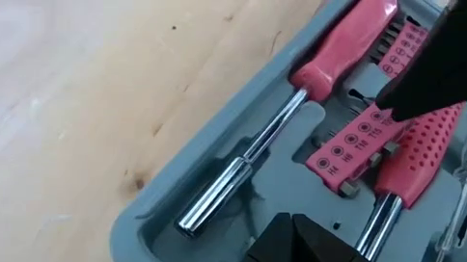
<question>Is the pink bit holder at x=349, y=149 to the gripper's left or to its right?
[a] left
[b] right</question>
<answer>[b]</answer>
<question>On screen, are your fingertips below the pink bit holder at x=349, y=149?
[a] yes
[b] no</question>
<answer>[a]</answer>
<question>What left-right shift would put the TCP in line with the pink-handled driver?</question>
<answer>0.7 cm left</answer>
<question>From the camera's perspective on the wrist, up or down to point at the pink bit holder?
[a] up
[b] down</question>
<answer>[a]</answer>
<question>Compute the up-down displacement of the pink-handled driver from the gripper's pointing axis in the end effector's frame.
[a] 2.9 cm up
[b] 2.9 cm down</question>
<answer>[a]</answer>
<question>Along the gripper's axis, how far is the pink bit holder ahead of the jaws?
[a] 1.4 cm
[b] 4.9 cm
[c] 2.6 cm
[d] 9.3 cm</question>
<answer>[c]</answer>
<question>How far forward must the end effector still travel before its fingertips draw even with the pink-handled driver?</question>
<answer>2.3 cm</answer>
